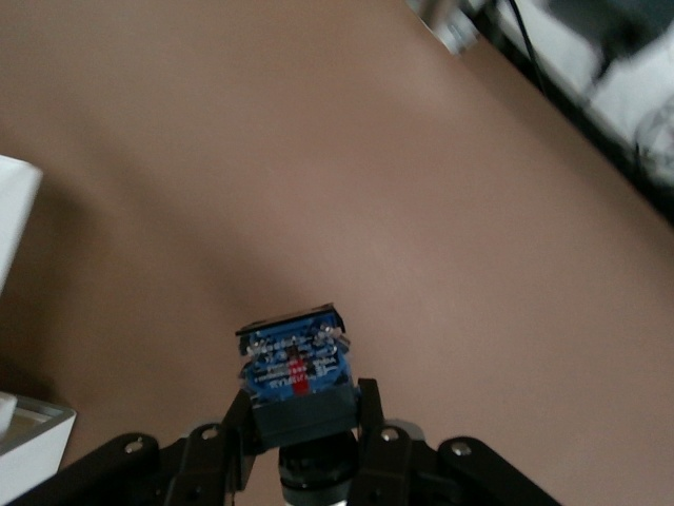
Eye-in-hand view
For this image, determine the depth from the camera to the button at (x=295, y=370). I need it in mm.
134 mm
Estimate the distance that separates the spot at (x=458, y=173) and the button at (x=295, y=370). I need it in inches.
14 in
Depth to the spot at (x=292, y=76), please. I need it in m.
0.44 m
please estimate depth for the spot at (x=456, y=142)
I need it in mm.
441 mm
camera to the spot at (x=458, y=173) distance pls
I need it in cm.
44 cm
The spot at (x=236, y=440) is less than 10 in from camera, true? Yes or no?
yes
